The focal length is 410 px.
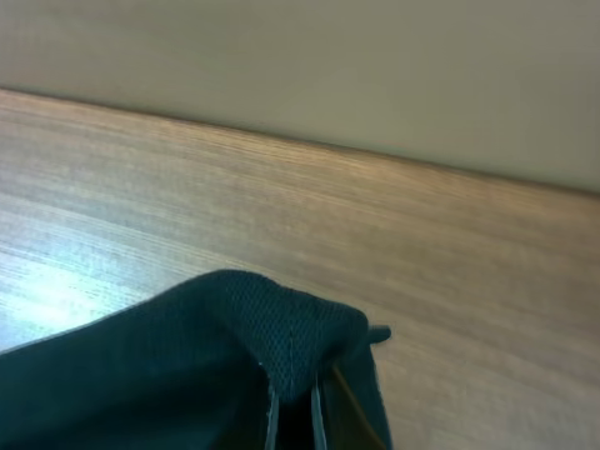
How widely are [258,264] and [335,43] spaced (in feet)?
0.47

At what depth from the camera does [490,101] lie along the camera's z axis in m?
0.23

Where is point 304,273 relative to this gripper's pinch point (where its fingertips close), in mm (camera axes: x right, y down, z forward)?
(3, -3, 174)

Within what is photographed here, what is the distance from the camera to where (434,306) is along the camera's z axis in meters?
0.25

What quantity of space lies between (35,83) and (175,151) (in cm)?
15.0

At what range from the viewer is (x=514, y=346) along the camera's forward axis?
238mm

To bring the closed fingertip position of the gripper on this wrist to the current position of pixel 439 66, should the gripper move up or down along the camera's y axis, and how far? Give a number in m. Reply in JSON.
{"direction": "up", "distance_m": 0.119}

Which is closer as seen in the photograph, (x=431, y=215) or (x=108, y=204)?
(x=431, y=215)

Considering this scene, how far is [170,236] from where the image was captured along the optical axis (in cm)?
28.9

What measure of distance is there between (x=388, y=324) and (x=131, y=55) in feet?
0.82

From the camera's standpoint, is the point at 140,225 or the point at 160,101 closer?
the point at 140,225

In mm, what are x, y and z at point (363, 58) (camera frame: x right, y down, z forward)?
(35, -92, 224)

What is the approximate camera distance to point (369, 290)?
0.26 m

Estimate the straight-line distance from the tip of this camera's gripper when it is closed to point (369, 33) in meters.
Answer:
0.18

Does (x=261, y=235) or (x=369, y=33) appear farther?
(x=261, y=235)

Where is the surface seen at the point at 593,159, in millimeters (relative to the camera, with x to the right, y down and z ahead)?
(179, -40, 243)

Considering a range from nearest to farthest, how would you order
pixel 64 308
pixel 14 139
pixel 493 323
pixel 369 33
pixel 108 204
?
pixel 369 33
pixel 493 323
pixel 64 308
pixel 108 204
pixel 14 139

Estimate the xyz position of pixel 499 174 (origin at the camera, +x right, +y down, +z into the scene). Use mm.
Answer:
(140, -36, 282)

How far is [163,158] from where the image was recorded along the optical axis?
0.32 metres

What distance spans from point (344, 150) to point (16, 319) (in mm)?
258

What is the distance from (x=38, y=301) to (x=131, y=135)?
5.60 inches

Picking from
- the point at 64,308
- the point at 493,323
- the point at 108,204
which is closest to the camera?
the point at 493,323

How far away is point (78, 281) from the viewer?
281 mm

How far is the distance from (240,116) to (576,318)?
263 mm

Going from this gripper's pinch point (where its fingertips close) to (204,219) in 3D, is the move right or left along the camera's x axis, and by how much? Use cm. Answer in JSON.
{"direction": "left", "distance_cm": 6.9}

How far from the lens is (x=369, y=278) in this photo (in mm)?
263

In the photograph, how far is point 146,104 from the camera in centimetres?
33.4
